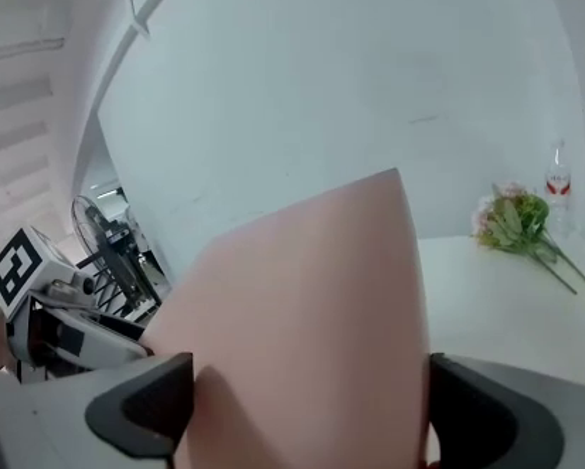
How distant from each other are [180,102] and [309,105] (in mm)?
704

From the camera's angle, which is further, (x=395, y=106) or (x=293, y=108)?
(x=293, y=108)

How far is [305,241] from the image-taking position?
0.452 feet

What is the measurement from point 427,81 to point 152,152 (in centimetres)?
144.4

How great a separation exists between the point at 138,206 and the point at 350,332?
79.44 inches

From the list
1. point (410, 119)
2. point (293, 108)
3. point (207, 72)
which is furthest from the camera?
point (207, 72)

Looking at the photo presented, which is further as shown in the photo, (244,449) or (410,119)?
(410,119)

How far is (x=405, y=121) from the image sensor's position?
0.53 m

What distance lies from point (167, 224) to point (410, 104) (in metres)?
1.54

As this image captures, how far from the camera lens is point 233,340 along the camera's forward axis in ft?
0.36

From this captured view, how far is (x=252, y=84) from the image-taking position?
2.354ft

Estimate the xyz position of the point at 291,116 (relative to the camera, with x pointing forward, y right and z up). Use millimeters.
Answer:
(700, -7, 406)

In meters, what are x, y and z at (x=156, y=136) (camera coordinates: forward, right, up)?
(1.120, -0.804, 0.592)

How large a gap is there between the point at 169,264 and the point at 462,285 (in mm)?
1932

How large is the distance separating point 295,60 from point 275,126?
0.775ft

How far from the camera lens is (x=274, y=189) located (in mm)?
853

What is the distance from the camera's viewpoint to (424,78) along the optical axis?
1.509 ft

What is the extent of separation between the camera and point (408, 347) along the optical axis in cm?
7.3

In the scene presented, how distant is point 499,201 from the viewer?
34.0 centimetres

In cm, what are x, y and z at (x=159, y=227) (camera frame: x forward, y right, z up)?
(151.8, -102.4, 6.9)

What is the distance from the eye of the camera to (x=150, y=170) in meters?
1.28

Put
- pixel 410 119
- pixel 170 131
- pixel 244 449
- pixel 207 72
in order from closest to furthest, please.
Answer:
pixel 244 449, pixel 410 119, pixel 207 72, pixel 170 131

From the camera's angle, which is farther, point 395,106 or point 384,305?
point 395,106
